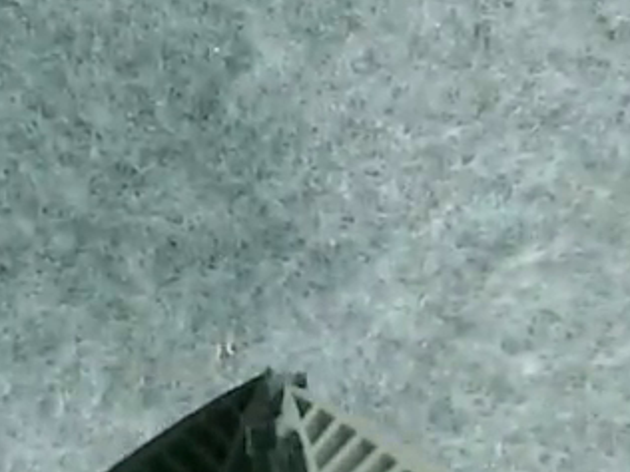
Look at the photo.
Depth estimate for the spot at pixel [337, 461], please. Answer: ~10.8 centimetres.
Say the depth of the spot at pixel [208, 357]. Answer: ~14.4 centimetres.
So how far away from us is the spot at pixel [100, 60] in this picture? Answer: ~14.3 centimetres.
